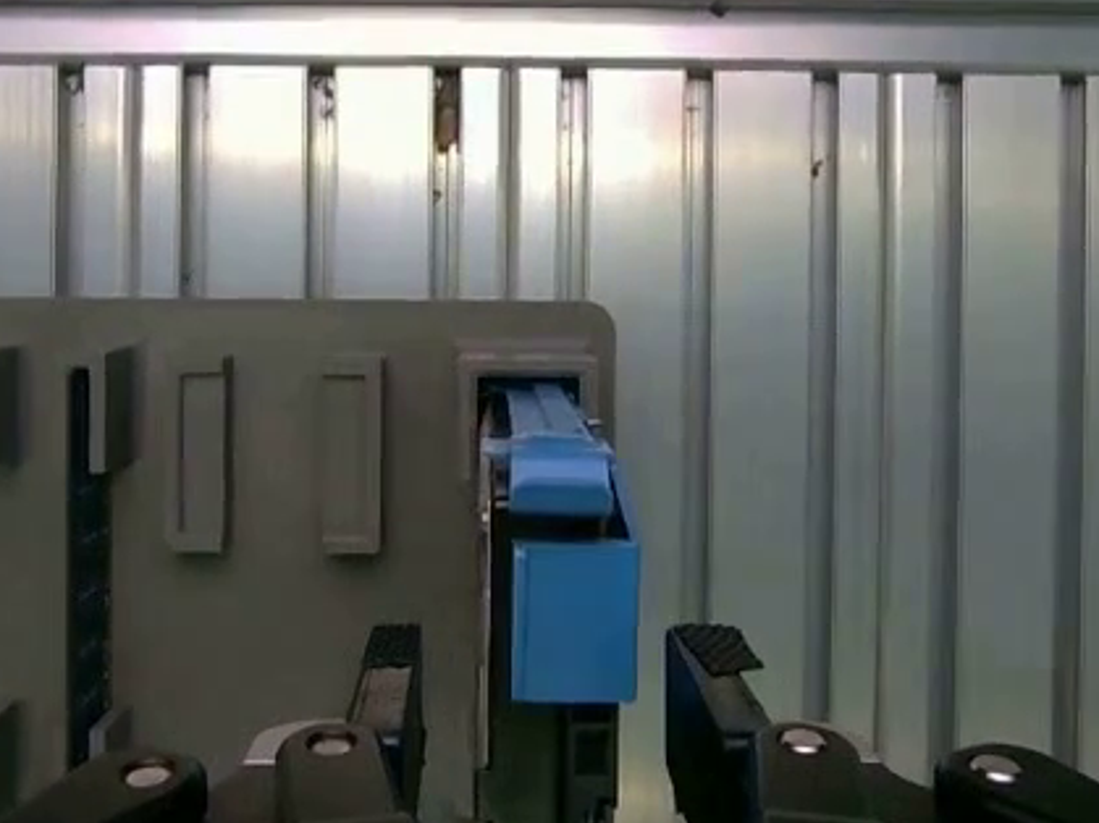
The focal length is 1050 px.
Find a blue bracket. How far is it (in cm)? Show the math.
Pixel: (575, 577)
Edge pixels: (511, 549), (636, 537)
Apparent span = sqrt((636 - 511)^2 + (549 - 537)^2) = 126 px
Physical span ≈ 2.2 cm
Depth = focal length * physical span / apparent span = 1050 * 2.2 / 126 = 18.3 cm
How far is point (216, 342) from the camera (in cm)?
32.0
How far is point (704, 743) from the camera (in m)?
0.13
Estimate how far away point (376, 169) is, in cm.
33.0
